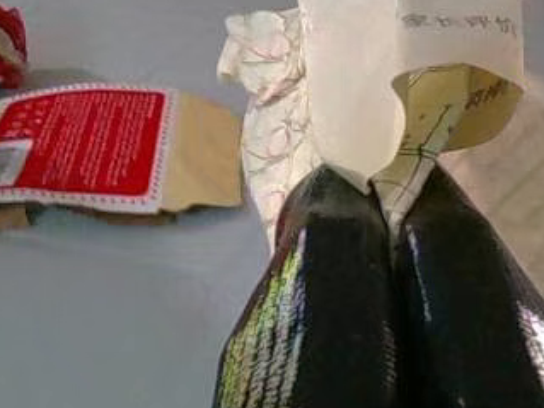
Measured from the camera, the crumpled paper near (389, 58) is 8 cm away.
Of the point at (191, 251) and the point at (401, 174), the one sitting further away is the point at (191, 251).
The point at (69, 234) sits 27 cm from the camera.
